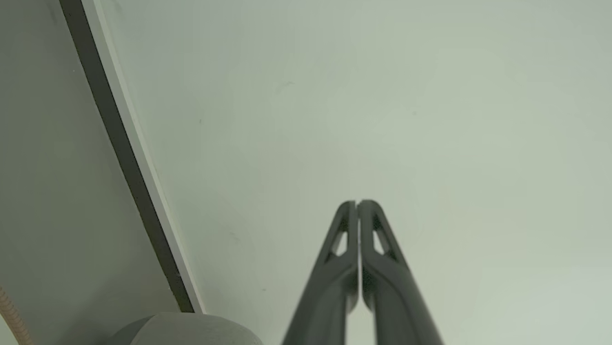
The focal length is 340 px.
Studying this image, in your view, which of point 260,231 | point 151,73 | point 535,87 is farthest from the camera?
point 260,231

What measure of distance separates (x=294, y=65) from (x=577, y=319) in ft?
3.212

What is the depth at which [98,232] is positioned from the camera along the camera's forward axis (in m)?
0.699

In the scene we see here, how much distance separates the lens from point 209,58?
24.62 inches

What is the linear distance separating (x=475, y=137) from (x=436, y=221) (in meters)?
0.208

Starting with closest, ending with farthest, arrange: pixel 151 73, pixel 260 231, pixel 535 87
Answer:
pixel 535 87, pixel 151 73, pixel 260 231

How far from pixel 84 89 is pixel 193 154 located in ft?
0.713

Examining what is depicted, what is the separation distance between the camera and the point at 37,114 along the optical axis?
1.880ft

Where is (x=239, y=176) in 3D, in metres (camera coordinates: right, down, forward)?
(-0.138, 0.010, 0.737)

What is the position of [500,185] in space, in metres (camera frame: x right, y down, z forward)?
(0.407, 0.027, 0.658)

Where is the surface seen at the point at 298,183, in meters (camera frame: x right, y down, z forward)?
(-0.015, 0.023, 0.723)

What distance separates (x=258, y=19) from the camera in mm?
580

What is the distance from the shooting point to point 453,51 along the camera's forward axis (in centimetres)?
55.4

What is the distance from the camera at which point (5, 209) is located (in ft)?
1.702

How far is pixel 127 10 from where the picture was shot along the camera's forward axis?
606mm

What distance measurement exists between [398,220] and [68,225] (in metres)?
0.626

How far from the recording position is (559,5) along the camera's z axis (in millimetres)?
493

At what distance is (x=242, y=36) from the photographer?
1.959 ft

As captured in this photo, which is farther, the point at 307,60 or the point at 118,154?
the point at 118,154

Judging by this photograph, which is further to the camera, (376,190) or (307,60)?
(376,190)

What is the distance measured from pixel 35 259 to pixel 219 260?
0.377m

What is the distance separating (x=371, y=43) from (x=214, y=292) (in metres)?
0.741

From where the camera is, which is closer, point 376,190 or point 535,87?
point 535,87
